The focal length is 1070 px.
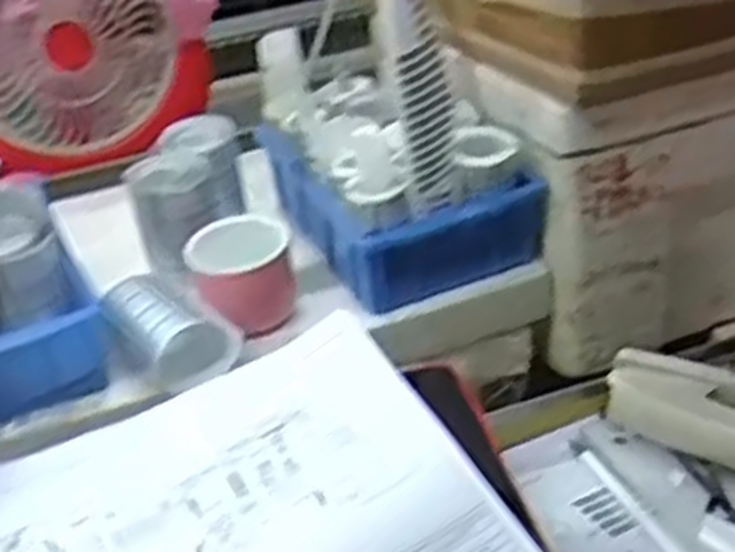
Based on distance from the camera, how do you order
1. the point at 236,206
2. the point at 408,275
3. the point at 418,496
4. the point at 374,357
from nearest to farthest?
the point at 418,496 → the point at 374,357 → the point at 408,275 → the point at 236,206

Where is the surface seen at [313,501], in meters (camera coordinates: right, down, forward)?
(-0.027, 0.115, 0.542)

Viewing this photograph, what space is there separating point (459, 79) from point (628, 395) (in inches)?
10.69

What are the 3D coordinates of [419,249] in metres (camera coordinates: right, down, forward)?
(0.033, -0.016, 0.679)

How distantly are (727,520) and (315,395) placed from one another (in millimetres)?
218

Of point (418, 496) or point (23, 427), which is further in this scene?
point (23, 427)

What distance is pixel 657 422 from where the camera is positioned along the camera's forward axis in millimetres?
578

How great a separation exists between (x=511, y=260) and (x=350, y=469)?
0.207 metres

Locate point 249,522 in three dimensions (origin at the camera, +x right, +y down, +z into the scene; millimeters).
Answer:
(-60, 125, 537)

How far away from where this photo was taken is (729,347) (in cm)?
63.9

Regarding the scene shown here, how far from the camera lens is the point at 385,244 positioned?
2.098 feet

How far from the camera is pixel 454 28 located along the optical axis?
738 millimetres

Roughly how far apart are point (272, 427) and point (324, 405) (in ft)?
0.102

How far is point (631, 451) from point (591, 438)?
0.085 feet

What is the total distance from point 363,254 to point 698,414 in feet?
0.709

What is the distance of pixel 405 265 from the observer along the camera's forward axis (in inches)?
26.52

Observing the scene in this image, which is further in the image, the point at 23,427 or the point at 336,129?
the point at 336,129

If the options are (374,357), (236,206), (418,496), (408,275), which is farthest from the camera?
(236,206)

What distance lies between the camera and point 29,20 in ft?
2.953

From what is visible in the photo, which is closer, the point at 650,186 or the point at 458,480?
the point at 458,480

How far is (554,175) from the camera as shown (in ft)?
2.167

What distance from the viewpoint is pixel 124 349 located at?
636 millimetres

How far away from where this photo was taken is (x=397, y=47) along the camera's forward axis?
0.590 m
